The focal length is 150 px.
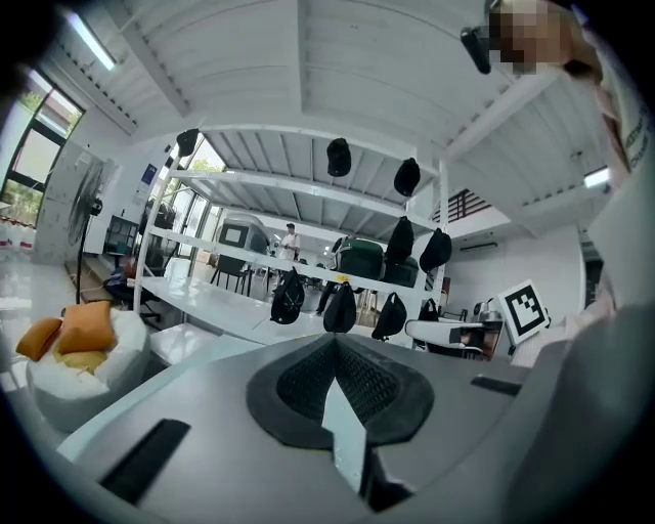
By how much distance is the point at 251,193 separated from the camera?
99.2cm

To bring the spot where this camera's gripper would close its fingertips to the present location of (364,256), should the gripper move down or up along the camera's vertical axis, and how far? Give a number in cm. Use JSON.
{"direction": "up", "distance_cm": 7.6}

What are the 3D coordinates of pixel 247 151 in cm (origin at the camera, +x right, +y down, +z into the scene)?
(-71.3, -93.3, 107.7)

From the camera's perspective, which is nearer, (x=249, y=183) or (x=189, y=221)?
(x=249, y=183)

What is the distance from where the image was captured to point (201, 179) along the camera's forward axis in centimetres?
75.4

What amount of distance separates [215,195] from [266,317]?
112.7cm

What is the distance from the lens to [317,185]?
1.413 meters

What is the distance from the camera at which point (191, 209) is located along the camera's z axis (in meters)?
3.846

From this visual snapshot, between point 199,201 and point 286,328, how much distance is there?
5.814m

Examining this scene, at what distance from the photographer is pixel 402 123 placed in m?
1.374

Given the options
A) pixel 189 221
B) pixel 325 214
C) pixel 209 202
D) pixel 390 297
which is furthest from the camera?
pixel 189 221

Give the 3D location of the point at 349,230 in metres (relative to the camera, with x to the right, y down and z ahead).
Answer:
(0.178, -0.269, 1.391)

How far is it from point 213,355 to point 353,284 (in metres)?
0.648

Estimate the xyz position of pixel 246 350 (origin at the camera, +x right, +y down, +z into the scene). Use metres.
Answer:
(-0.320, 0.346, 0.499)

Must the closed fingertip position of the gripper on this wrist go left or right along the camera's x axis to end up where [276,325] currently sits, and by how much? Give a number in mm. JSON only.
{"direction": "left", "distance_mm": 325}

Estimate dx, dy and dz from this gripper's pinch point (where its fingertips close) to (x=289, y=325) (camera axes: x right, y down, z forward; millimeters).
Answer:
(-266, 362, 804)

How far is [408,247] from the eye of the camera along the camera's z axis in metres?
0.731

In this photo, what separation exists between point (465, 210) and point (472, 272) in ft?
5.559

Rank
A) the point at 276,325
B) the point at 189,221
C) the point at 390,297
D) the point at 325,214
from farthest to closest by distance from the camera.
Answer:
the point at 189,221, the point at 325,214, the point at 276,325, the point at 390,297

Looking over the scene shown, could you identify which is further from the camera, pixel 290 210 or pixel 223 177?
pixel 290 210

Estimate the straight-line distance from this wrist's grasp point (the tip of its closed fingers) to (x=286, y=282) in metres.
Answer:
0.611

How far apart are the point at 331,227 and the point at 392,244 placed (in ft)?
2.466

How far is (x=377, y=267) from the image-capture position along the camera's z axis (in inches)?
36.49

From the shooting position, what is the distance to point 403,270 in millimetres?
994

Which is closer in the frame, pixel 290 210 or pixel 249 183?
pixel 249 183

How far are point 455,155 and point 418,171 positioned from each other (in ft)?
4.744

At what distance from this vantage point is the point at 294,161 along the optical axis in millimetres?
1160
